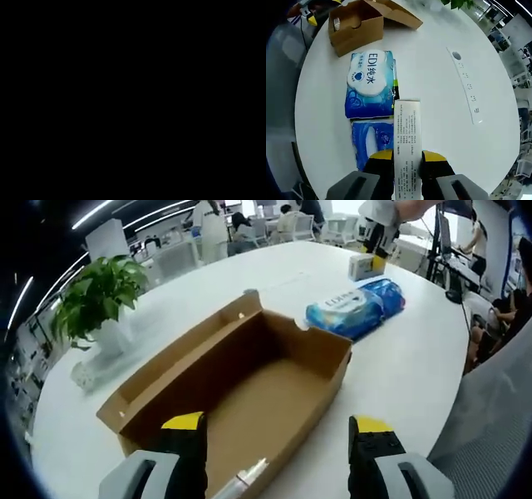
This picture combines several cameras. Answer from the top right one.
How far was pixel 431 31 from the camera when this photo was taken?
0.325m

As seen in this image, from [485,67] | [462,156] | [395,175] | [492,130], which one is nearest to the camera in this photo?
[395,175]

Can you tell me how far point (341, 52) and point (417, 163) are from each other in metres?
0.312

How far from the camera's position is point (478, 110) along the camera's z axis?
0.835 ft

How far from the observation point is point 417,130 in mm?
91

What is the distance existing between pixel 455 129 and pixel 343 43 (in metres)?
0.383

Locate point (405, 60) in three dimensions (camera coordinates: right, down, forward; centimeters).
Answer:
(1.6, -11.3, 26.6)

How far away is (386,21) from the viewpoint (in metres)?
0.313

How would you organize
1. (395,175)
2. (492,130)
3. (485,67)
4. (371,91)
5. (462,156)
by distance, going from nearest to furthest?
(395,175) < (371,91) < (462,156) < (492,130) < (485,67)

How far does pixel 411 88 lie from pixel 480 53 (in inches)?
18.48

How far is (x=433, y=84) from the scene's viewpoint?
0.255 m

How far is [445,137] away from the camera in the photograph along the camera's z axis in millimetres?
220

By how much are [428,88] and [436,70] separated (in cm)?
6.7

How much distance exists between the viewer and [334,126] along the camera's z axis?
0.198 m

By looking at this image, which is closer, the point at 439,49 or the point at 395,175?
the point at 395,175

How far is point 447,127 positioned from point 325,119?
1.030 ft

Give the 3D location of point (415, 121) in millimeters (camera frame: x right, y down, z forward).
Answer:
(15, 21, 94)

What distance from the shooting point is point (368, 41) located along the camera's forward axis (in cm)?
25.7

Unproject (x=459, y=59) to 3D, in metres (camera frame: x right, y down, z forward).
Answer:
(0.221, -0.157, 0.302)

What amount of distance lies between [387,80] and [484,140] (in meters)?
0.364

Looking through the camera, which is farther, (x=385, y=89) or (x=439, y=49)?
(x=439, y=49)

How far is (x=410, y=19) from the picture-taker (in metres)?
0.245

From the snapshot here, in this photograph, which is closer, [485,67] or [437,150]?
[437,150]
